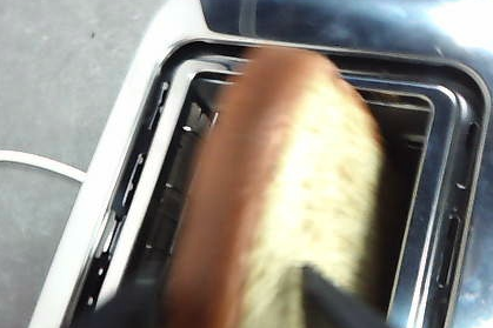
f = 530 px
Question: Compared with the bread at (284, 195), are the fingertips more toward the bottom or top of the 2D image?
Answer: bottom

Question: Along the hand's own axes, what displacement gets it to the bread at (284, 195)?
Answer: right: 1.2 centimeters / up: 2.1 centimeters / forward: 1.3 centimeters

